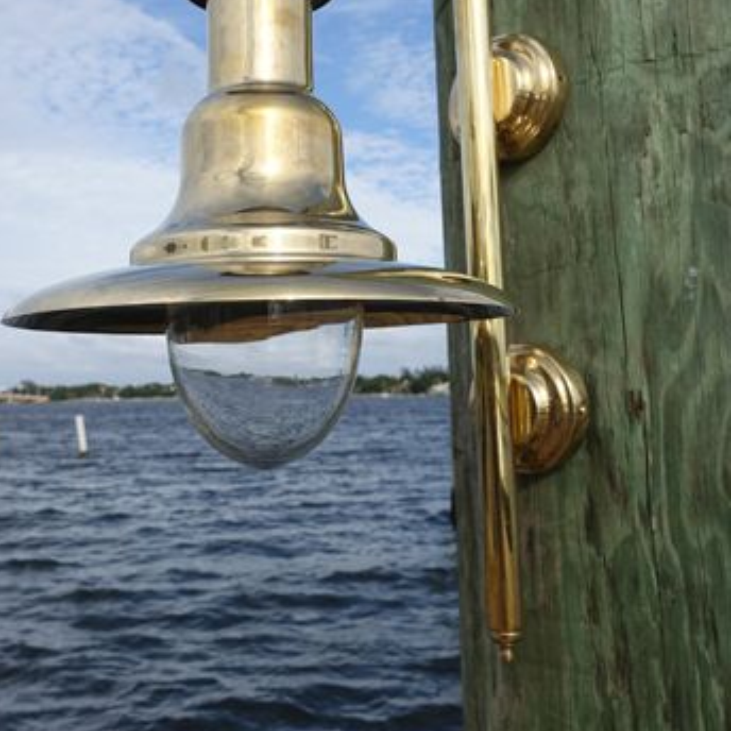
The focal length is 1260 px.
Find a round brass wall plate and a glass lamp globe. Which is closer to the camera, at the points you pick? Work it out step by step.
Round brass wall plate: pixel (525, 96), depth ≈ 73.6 cm
Glass lamp globe: pixel (266, 383), depth ≈ 56.7 cm
Depths: 56.7 < 73.6
Answer: glass lamp globe
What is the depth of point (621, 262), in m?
0.716
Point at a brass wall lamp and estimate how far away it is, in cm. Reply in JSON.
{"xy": [298, 217], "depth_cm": 54.3}
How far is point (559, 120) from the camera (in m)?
0.743
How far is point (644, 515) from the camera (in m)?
0.700
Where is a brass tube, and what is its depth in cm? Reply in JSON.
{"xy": [464, 103], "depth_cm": 71.8}
